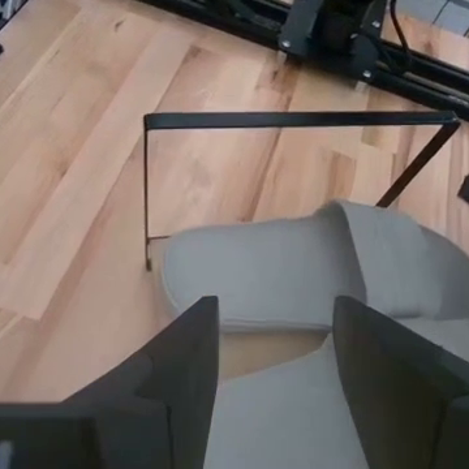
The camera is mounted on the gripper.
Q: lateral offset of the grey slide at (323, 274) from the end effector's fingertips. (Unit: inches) Right 2.0 inches.
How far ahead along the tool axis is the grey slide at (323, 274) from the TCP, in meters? 0.192 meters.
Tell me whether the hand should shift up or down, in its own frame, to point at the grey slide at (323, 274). Down.
